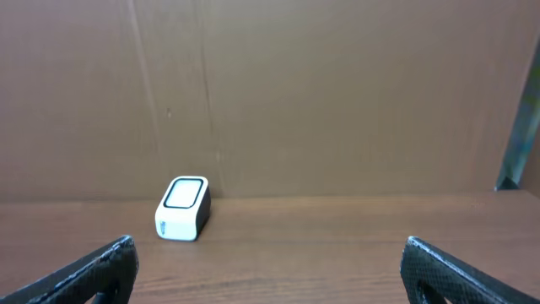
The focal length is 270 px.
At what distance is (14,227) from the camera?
25.75 inches

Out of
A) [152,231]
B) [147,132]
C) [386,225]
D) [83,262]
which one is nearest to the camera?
[83,262]

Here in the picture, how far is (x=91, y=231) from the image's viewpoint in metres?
0.613

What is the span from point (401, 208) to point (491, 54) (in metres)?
0.359

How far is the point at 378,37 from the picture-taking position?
0.548 m

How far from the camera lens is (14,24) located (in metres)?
0.599

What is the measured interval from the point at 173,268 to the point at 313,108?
0.426 m

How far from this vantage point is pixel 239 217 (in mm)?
619

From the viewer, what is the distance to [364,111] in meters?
0.603

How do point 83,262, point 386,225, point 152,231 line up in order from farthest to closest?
point 152,231 > point 386,225 > point 83,262

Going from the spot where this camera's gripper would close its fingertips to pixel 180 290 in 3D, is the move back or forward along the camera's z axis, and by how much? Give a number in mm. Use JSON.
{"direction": "forward", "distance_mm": 348}

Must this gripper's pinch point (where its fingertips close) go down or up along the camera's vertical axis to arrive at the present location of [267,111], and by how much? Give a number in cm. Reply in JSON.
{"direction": "up", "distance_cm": 12.3}

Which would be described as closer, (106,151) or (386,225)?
(386,225)

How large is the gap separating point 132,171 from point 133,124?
129 mm

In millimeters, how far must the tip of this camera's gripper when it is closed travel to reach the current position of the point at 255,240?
472

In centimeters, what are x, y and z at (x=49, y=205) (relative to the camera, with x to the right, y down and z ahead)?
(-59.7, 15.0, 74.2)

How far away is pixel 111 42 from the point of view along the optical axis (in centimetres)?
59.5

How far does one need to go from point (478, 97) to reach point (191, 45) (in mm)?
621

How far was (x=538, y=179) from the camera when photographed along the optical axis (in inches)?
24.08

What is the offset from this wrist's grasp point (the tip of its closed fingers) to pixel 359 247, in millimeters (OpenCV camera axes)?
(170, 142, 408)

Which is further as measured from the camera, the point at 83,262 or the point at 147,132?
the point at 147,132

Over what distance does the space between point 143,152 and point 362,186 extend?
548mm

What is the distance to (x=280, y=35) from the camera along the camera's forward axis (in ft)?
1.842

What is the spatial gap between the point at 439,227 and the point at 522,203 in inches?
8.65

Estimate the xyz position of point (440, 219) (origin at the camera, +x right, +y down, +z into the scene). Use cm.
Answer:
(35.3, 14.1, 55.3)

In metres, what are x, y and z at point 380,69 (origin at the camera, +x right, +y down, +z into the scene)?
(0.237, -0.169, 0.570)
